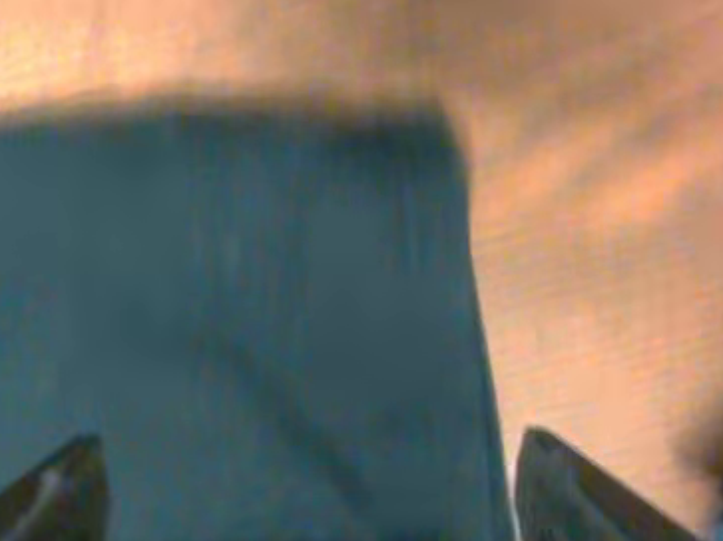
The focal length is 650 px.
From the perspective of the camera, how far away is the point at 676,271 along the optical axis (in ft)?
0.70

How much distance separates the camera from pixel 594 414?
0.22 m

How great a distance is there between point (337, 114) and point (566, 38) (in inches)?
2.98

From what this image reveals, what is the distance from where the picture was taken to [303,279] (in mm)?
216

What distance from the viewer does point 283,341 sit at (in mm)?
219

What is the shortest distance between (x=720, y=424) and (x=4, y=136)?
25.7 cm

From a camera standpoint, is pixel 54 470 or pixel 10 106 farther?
pixel 10 106

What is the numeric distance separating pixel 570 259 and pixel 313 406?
3.85 inches

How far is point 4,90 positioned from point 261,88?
8.9 cm

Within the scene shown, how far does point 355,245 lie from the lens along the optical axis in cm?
21.5

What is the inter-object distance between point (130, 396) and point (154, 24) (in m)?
0.13

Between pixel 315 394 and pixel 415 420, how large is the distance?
35 millimetres

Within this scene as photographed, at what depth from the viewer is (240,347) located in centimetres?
21.9

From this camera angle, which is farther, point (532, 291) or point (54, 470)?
point (532, 291)

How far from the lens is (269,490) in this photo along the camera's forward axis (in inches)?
8.87

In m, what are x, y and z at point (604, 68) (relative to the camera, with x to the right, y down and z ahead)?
(0.076, -0.064, 0.208)

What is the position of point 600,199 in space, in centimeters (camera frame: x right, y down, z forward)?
(7.6, -2.3, 21.2)

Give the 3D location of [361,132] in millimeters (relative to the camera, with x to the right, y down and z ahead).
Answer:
(0, -45, 210)

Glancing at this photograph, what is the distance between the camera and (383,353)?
21.9cm

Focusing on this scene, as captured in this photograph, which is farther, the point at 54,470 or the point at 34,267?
the point at 34,267

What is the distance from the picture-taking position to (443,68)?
208mm
